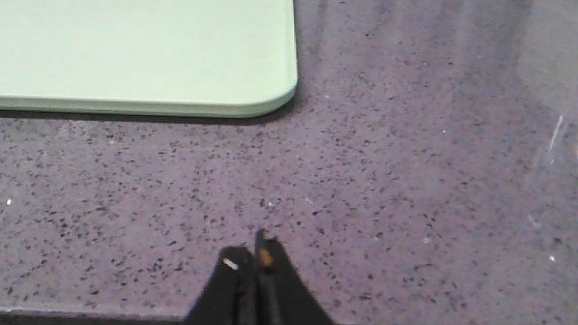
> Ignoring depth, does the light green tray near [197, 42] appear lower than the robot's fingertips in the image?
no
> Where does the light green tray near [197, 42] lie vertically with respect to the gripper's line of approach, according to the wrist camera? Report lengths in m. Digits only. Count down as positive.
-0.009
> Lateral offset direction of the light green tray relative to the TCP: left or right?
left
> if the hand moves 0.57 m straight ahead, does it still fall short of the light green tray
no
